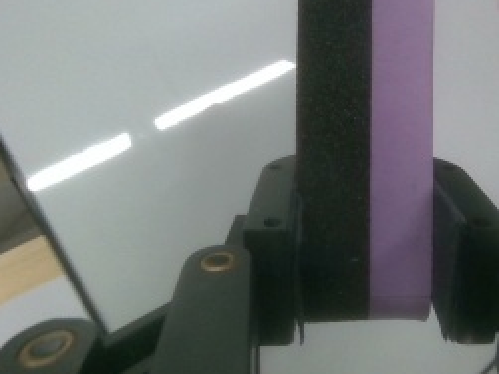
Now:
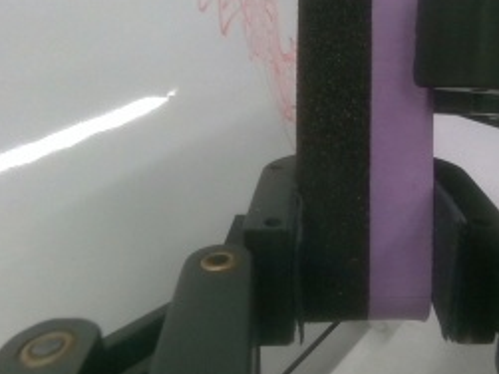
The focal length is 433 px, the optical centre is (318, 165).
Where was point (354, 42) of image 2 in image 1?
moved
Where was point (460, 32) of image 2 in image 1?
moved
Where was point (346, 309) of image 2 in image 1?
on the gripper
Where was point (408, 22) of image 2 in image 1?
moved
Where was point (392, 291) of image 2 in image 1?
moved
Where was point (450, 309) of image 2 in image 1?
on the gripper
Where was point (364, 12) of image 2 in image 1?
moved
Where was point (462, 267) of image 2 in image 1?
on the gripper
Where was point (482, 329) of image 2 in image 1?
on the gripper
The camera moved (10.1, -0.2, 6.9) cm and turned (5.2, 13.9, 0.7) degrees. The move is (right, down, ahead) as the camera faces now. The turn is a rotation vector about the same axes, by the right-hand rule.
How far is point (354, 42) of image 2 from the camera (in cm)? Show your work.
In image 1: it moved, so can't triangulate
Estimated depth ≈ 7.5 cm
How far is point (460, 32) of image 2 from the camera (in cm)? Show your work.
In image 1: it moved, so can't triangulate
Estimated depth ≈ 8.0 cm
